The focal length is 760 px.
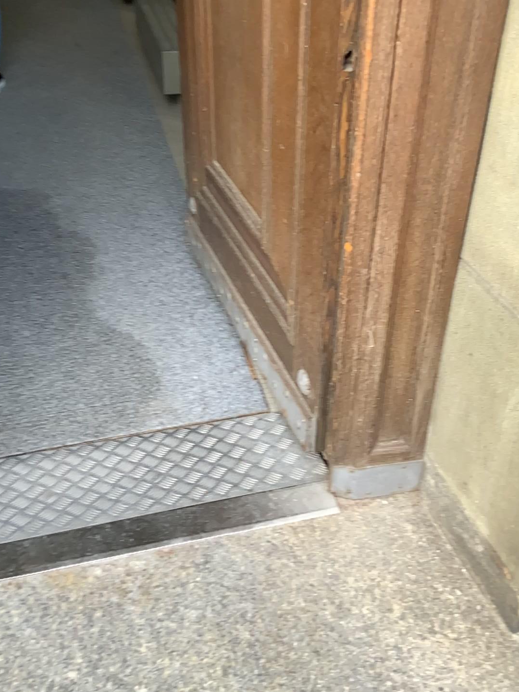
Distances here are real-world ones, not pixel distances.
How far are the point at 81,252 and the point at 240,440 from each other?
1136 millimetres

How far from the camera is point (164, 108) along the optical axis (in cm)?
378

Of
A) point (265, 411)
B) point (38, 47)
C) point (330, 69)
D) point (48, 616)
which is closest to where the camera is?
point (330, 69)

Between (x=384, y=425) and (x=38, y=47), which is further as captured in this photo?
(x=38, y=47)

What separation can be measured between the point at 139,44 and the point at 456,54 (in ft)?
12.2

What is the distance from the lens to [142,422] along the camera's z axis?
2051 millimetres

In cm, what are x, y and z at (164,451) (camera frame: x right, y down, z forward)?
(-24, 27, 195)

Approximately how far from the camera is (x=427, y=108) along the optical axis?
1.23m

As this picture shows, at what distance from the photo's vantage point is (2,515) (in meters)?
1.76

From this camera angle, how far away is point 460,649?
1497 mm

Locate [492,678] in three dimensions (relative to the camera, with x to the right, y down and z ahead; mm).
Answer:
(434, 619, 1455)

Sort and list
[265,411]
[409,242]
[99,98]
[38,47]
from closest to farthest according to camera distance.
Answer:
1. [409,242]
2. [265,411]
3. [99,98]
4. [38,47]

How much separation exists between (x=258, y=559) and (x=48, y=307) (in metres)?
1.22

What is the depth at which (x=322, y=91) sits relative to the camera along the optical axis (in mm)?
1356

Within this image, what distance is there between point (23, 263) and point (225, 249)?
91 cm

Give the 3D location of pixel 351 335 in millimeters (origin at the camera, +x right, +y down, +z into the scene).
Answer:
(180, -20, 1497)

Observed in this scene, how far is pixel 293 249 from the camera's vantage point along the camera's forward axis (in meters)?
1.67

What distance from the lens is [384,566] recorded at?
5.38 ft

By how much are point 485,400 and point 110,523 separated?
870 mm

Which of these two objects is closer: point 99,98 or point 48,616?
point 48,616

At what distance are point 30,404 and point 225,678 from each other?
0.98 metres

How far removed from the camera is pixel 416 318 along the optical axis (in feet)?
4.98
